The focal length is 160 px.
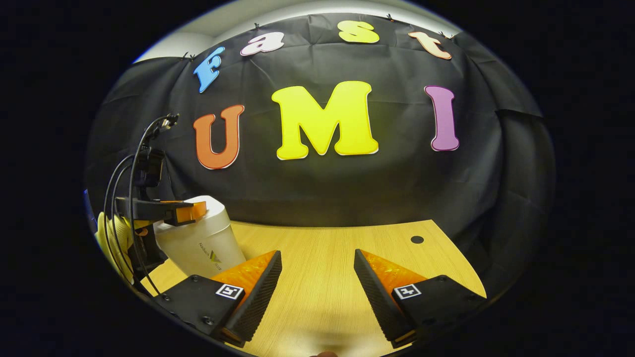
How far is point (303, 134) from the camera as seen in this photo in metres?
0.565

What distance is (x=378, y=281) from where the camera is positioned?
0.270 feet

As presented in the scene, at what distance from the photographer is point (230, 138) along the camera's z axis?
607 mm

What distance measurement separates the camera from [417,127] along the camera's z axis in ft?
1.570

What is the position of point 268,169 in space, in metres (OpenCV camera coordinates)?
(-0.207, -0.063, 0.622)

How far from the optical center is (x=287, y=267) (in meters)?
0.452

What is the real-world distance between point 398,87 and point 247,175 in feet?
2.489

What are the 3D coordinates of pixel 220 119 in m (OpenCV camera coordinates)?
(-0.475, -0.345, 0.593)

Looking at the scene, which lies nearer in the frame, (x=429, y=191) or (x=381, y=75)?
(x=381, y=75)

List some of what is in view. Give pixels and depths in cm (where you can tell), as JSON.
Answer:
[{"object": "cream bin", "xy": [196, 243], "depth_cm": 25.8}, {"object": "wooden desk", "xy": [327, 258], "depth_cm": 49.6}, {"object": "yellow glove", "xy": [109, 237]}]

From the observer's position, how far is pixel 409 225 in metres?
0.625

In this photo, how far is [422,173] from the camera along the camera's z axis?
535 millimetres

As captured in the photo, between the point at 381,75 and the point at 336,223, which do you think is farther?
the point at 336,223

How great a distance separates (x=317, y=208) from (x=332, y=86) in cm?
56.7

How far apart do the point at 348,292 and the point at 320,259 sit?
182mm

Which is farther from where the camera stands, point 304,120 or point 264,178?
point 264,178

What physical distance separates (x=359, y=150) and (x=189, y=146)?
0.888m

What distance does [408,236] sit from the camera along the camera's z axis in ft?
1.800
